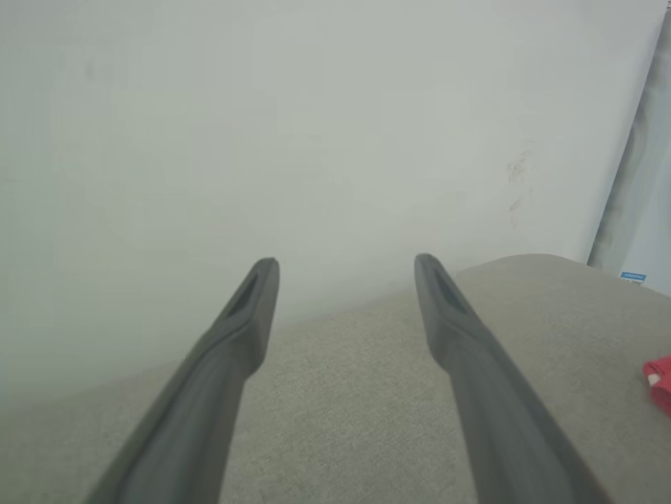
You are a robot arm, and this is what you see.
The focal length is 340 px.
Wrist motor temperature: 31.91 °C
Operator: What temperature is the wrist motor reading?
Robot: 31.91 °C
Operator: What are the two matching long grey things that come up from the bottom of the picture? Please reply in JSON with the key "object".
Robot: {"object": "gripper fingers"}
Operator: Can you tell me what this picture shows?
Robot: Two grey gripper fingers reach out over a plain grey-brown surface in front of a pale wall, with part of a red object at the right edge.
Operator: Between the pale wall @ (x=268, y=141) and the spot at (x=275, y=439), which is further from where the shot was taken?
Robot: The pale wall @ (x=268, y=141) is deeper.
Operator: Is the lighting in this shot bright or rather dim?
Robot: Rather dim and flat
